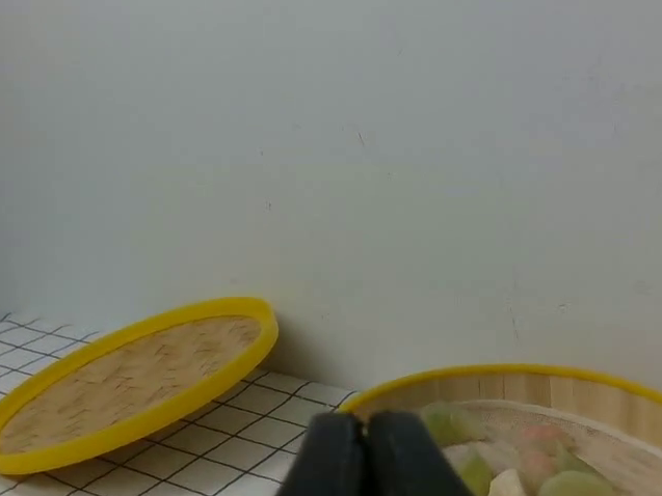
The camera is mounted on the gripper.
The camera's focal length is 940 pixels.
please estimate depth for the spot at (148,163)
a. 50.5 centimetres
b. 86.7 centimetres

b

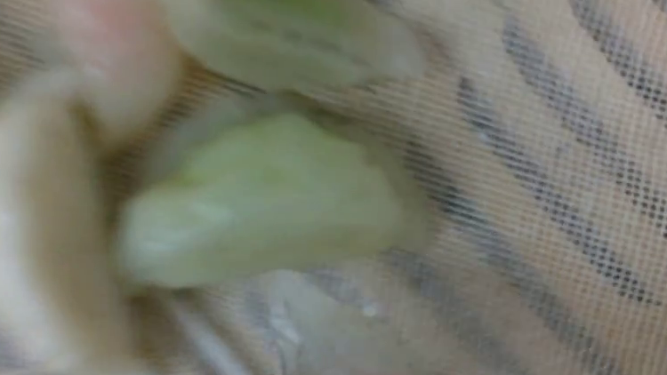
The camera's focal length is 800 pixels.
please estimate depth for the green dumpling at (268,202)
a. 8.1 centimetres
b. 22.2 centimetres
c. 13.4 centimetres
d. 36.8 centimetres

c

